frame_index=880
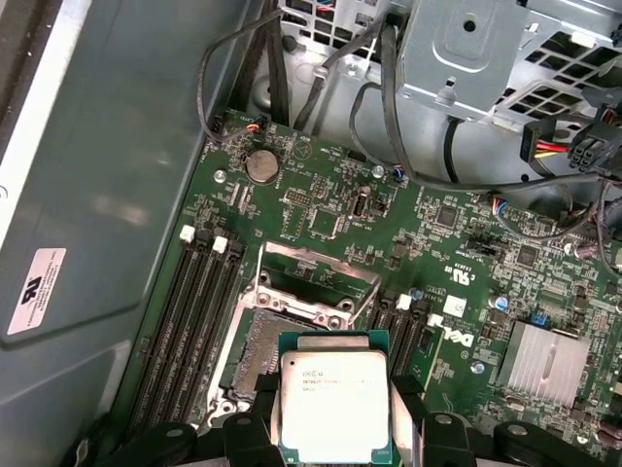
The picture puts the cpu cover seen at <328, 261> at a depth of 24.5 centimeters.
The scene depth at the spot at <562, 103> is 23.1 centimeters.
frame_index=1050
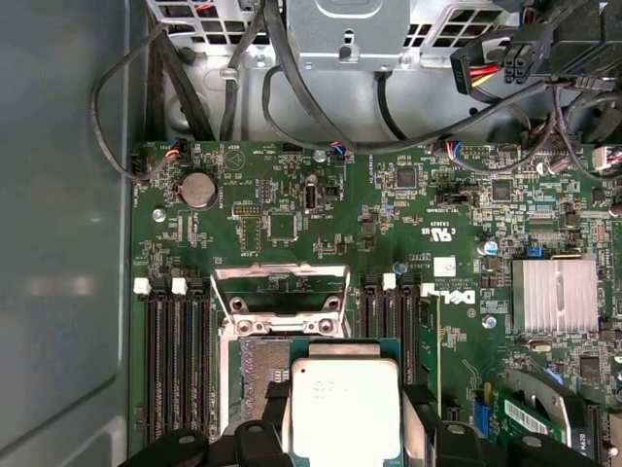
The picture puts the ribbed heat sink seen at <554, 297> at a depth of 21.7 centimeters.
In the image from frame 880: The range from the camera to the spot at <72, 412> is 19.8 centimeters.
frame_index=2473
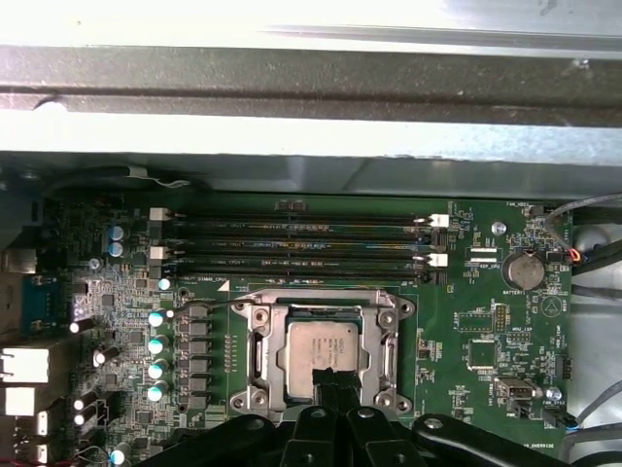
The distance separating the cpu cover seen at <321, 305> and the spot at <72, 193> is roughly 15.3 centimeters.
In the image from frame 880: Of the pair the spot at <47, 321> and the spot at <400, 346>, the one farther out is the spot at <400, 346>.
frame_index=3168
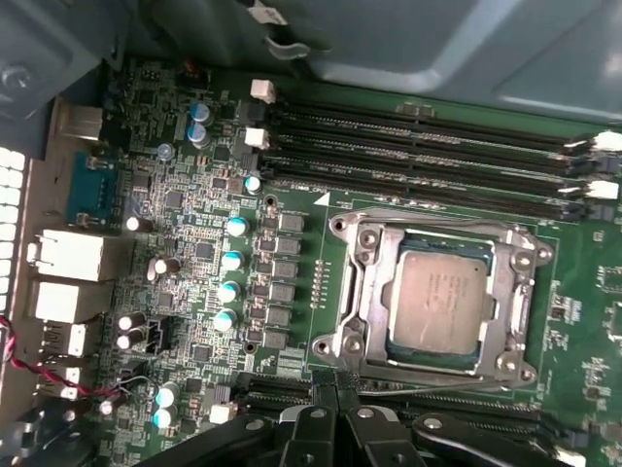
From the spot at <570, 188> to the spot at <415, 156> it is 7.0 centimeters.
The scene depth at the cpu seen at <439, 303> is 16.6 centimeters.
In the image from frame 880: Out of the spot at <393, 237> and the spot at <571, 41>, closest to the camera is the spot at <571, 41>.
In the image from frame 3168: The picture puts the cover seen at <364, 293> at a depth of 16.8 centimeters.
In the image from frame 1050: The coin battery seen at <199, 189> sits 22.1 centimeters from the camera.
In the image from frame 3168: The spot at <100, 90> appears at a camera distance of 16.6 centimeters.
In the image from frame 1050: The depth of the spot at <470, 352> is 22.6 centimeters.
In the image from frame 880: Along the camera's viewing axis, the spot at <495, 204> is 23.1 centimeters out.
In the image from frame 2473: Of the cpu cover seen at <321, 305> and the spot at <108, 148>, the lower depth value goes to the spot at <108, 148>.
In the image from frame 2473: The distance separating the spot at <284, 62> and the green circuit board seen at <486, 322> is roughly 20.1 centimeters.
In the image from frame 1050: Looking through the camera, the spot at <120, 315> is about 21.5 centimeters away.
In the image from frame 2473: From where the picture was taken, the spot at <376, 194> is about 21.3 centimeters away.
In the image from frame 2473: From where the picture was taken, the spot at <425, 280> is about 20.4 centimeters away.
